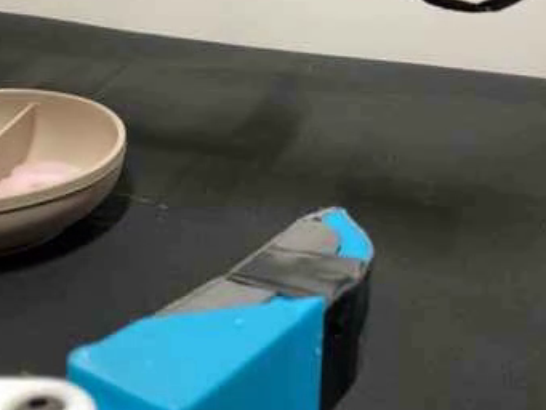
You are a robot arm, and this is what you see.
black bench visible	Yes.
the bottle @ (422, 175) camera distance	Not found.
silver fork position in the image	Not visible.
